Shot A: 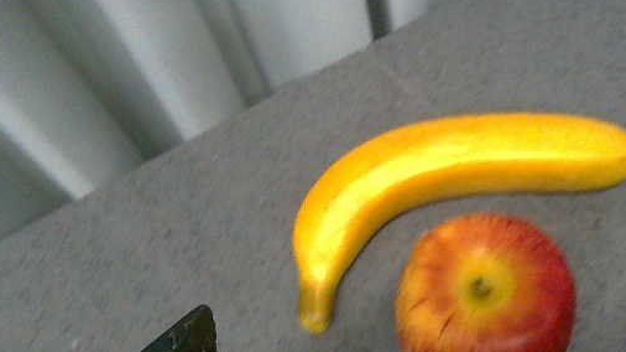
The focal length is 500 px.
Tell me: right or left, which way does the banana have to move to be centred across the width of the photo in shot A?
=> left
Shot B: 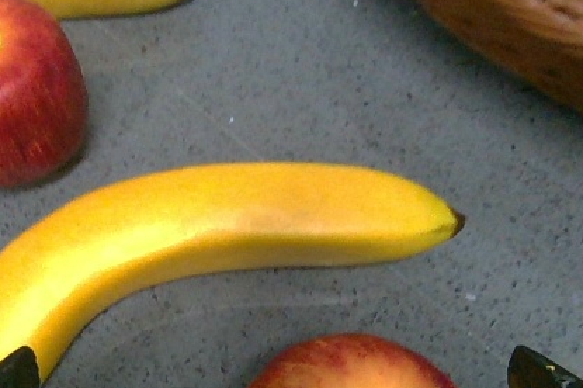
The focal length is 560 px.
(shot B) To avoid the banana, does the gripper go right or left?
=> right
